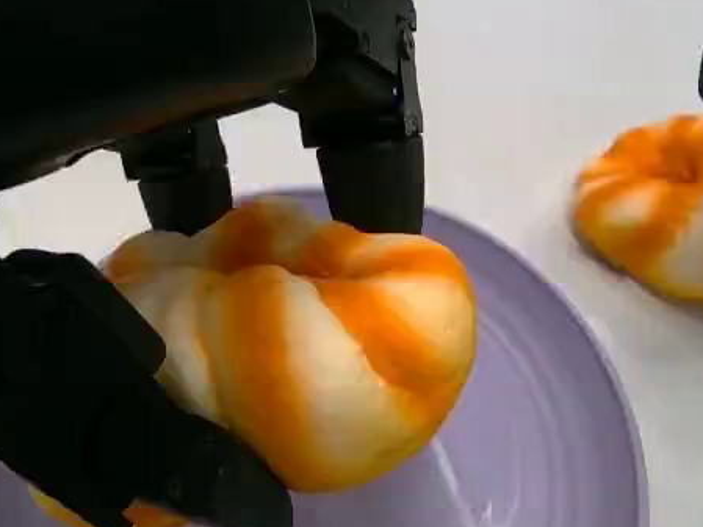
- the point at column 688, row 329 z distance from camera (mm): 252
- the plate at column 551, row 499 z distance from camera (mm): 200
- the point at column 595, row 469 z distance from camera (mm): 201
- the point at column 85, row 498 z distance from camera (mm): 88
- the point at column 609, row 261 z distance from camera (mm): 273
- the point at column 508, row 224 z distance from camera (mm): 286
